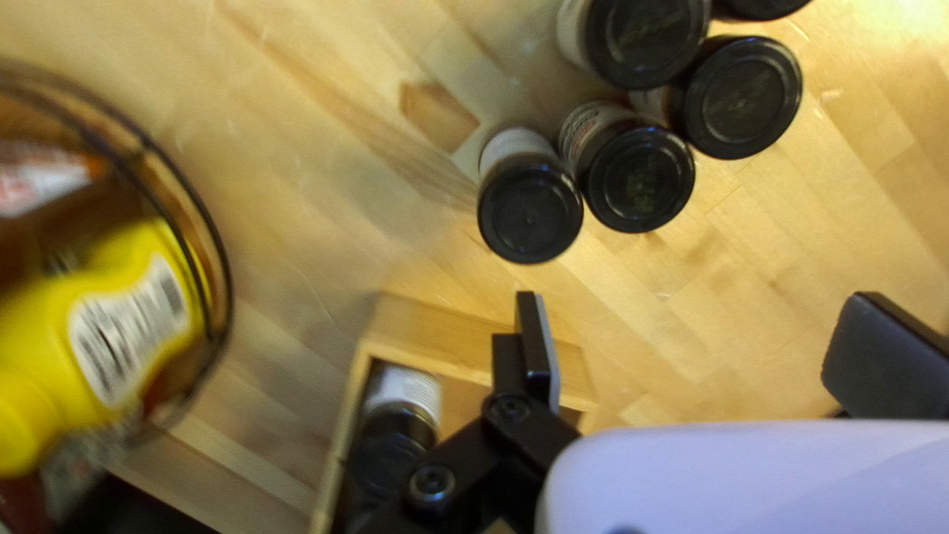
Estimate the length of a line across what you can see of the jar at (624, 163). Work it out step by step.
True size ~ 4.1 cm
Endpoints: (580, 187), (677, 136)
Size in the image = sqrt((677 - 580)**2 + (187 - 136)**2) = 110 px
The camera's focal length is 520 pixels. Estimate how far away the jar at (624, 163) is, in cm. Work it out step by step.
Depth = focal length * true size / size in the image = 520 * 4.1 / 110 = 19.4 cm
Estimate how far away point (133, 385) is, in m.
0.257
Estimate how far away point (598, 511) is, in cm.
6.9
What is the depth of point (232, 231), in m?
0.335
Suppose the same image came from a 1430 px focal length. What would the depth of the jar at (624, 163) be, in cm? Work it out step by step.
Depth = focal length * true size / size in the image = 1430 * 4.1 / 110 = 53.3 cm
